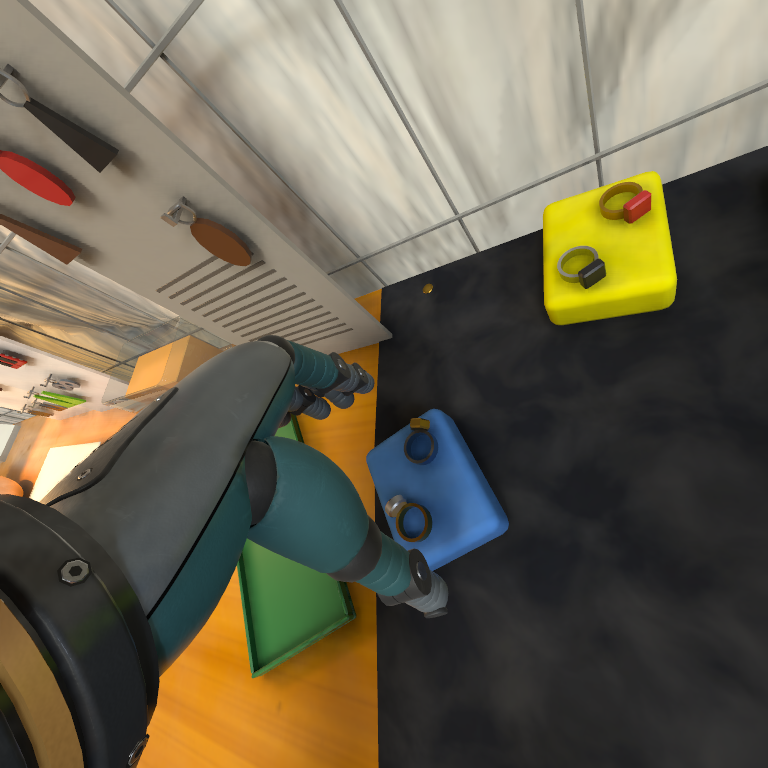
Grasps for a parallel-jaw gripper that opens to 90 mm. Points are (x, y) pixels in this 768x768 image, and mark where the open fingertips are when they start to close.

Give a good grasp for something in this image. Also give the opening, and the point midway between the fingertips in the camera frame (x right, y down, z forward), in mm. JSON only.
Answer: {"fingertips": [[531, 273], [692, 235]], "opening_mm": 87, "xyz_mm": [139, -80, 230]}

